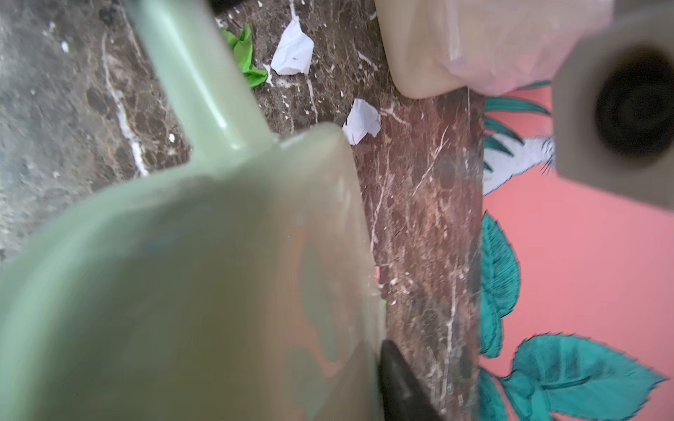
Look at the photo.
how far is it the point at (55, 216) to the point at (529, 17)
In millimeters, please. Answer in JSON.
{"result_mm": 387}

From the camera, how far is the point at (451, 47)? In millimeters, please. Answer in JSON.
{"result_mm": 248}

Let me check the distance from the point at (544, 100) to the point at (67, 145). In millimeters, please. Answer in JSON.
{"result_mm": 738}

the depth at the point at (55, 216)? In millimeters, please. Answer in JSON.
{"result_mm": 152}

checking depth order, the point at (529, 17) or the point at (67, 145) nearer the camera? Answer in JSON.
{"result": "point at (67, 145)"}

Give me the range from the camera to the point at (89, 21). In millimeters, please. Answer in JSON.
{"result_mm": 160}

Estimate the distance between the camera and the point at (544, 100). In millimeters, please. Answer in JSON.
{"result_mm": 503}

